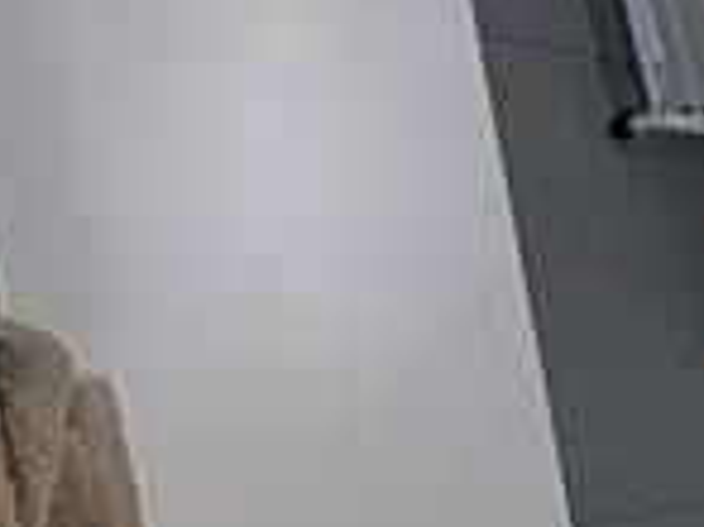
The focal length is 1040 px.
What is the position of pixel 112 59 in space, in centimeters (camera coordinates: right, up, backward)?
(-7.8, 6.6, -34.2)

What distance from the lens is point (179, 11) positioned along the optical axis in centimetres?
36.2

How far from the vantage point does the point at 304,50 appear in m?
0.39

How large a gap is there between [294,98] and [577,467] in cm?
127.3

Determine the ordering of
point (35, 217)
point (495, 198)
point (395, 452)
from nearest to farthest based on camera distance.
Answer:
1. point (35, 217)
2. point (395, 452)
3. point (495, 198)

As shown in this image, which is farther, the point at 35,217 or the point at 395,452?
the point at 395,452

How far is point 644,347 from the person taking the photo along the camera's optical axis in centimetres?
172.5

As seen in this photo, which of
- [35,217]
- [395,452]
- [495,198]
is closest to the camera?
[35,217]

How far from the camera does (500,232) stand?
0.42 metres

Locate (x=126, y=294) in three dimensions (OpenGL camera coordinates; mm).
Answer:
(-69, -10, -319)

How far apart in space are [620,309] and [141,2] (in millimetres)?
1462

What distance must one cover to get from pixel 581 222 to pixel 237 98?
4.675 feet

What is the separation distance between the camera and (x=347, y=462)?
34.4 centimetres

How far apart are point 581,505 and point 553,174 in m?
0.54

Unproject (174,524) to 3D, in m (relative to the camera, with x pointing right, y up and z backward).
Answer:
(-0.053, -0.078, -0.304)

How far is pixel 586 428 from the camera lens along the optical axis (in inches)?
62.29

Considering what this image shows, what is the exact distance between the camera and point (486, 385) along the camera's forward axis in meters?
0.39

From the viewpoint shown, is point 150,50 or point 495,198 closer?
point 150,50

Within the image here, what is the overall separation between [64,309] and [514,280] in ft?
0.61

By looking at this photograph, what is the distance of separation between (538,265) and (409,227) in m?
1.27

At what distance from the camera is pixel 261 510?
0.32 m

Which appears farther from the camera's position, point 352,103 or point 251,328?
point 352,103

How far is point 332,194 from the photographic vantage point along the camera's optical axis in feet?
1.23
